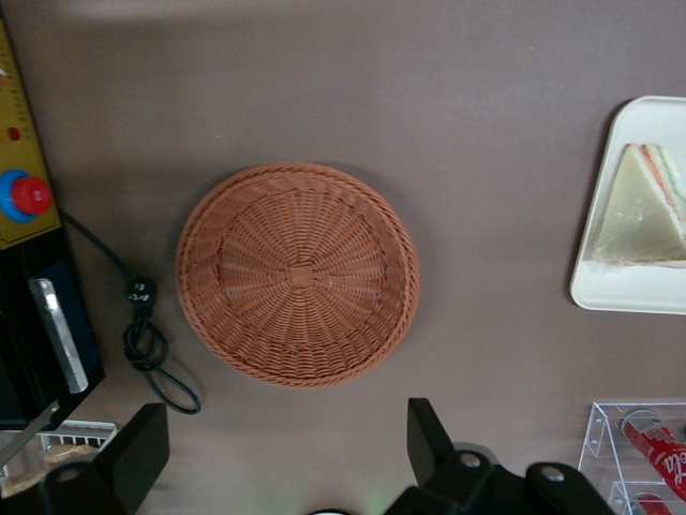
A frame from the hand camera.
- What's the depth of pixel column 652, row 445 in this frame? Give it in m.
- 0.582 m
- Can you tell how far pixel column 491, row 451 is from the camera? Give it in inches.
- 25.5 in
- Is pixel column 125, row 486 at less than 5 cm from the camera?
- nope
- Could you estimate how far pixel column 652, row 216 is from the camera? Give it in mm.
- 461 mm
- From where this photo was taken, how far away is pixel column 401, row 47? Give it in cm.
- 45.6 cm
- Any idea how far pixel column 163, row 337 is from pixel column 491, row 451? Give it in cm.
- 52.3 cm
